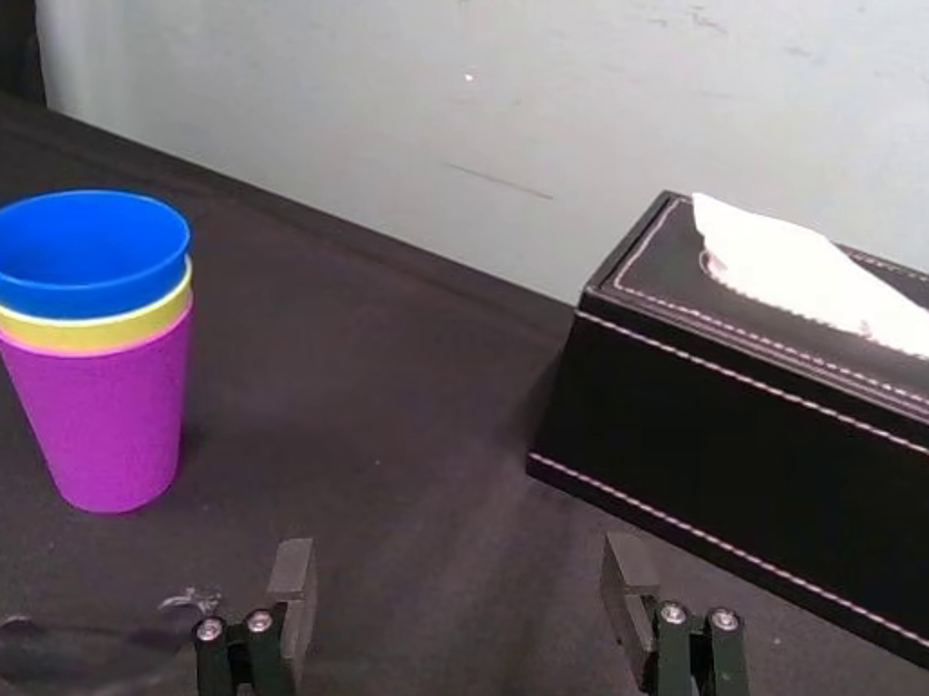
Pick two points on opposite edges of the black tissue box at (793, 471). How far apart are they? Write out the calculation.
Real size ≈ 10.1 cm
Opposite edges: (742, 576), (860, 337)
Size in pixels = √((860 - 742)² + (576 - 337)²) = 267 px
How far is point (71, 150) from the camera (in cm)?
51.8
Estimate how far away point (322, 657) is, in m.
0.230
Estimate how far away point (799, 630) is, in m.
0.262
